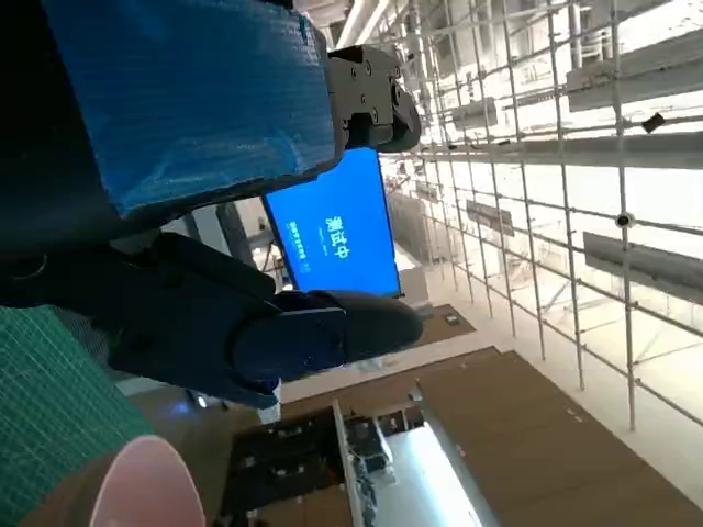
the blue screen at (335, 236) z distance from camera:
124.5 centimetres
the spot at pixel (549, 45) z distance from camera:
295.4 centimetres
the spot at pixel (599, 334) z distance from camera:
328.2 centimetres
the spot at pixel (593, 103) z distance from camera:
272.8 centimetres
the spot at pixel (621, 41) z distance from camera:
245.1 centimetres
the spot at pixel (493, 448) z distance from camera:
259.6 centimetres
